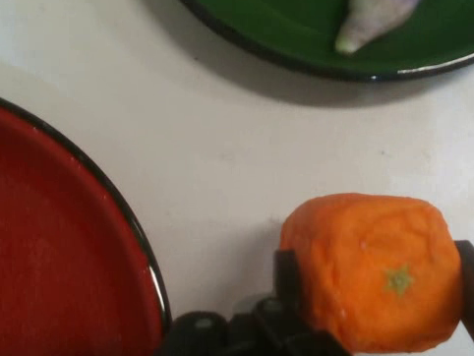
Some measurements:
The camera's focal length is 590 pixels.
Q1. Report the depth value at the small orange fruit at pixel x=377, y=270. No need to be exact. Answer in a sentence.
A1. Seen from the camera, the small orange fruit at pixel x=377, y=270 lies at a depth of 16 cm.

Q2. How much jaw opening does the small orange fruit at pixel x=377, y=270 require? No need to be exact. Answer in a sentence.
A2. A gripper closing on the small orange fruit at pixel x=377, y=270 needs an opening of about 4 cm.

